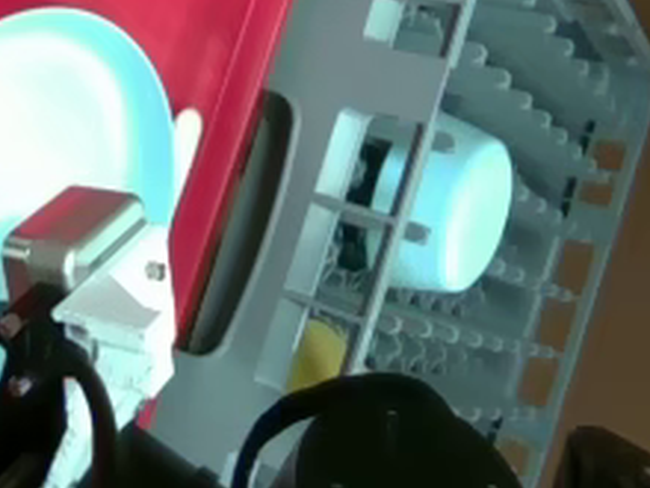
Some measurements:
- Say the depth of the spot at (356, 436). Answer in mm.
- 241mm
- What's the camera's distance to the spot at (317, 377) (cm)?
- 50cm
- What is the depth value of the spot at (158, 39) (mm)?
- 444mm
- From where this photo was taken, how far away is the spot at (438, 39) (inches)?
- 20in
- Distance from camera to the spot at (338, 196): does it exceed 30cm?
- yes
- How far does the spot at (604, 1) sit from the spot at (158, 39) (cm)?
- 41cm
